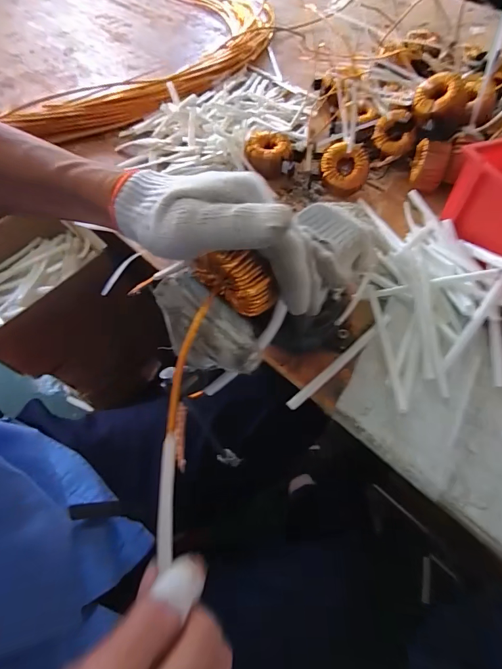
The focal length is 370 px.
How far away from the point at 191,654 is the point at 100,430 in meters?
0.367

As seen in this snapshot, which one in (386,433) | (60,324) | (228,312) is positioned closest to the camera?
(228,312)

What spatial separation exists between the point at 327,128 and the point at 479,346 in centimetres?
46.3

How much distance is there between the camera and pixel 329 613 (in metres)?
1.012

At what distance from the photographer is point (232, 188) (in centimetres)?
24.4

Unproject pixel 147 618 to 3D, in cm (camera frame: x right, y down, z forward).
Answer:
(-4.8, 13.5, 18.3)

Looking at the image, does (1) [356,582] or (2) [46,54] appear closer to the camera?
(2) [46,54]

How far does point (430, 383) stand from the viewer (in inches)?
14.99

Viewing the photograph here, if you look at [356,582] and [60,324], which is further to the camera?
[356,582]

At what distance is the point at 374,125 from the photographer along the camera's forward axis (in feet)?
1.908

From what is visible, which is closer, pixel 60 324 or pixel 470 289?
pixel 470 289

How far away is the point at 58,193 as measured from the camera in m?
0.290

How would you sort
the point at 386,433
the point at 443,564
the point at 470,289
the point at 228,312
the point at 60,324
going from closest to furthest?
the point at 228,312 → the point at 386,433 → the point at 470,289 → the point at 60,324 → the point at 443,564

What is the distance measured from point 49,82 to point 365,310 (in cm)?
81.6

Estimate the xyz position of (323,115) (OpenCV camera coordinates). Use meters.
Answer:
(0.141, -0.410, 0.679)

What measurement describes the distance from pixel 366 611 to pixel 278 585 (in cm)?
25.8

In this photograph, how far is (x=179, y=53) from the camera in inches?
33.94

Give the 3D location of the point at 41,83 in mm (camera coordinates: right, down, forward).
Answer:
(-414, -505, 789)

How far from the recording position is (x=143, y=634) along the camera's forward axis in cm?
17.6

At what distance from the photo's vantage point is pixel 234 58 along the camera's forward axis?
75.8cm

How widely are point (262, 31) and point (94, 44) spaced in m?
0.391

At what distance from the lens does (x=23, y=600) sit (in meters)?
0.314

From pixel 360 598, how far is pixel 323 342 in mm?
972
